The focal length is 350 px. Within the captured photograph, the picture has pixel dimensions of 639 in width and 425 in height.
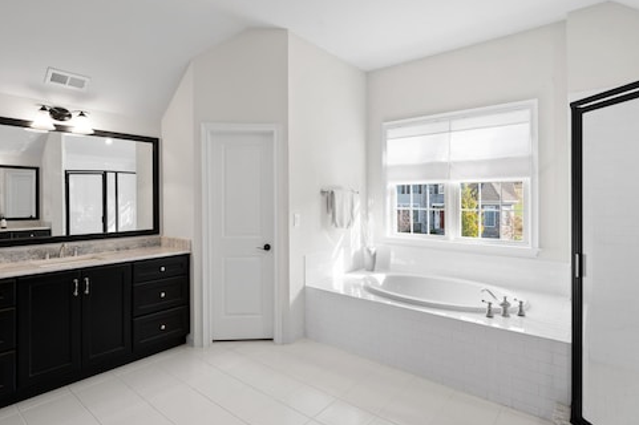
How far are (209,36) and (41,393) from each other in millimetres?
3088

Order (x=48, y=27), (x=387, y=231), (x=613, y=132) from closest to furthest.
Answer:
(x=613, y=132) → (x=48, y=27) → (x=387, y=231)

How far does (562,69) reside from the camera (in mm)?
3211

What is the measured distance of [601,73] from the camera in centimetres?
295

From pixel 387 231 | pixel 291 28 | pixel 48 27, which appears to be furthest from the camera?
pixel 387 231

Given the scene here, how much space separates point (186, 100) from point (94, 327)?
6.87 ft

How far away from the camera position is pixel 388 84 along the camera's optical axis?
166 inches

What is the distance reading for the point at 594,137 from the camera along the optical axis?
2090mm

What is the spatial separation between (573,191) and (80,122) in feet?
12.5

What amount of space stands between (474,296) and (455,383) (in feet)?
3.29

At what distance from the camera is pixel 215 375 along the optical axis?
9.06ft

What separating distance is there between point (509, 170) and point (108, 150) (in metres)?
3.83

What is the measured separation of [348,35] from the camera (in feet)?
11.1

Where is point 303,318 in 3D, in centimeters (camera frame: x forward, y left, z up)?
(353, 17, -103)

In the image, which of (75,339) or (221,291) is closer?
(75,339)

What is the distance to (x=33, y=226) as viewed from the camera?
2757mm

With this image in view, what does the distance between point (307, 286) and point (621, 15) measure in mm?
3368

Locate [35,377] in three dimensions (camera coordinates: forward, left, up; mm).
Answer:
(2356, 1973, -1140)

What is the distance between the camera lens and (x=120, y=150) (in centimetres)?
331

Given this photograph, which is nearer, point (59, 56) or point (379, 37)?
point (59, 56)

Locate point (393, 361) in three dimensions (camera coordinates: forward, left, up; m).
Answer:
(2.99, -0.59, -1.21)

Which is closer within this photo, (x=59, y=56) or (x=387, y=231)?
(x=59, y=56)

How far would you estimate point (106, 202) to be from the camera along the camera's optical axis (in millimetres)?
3208
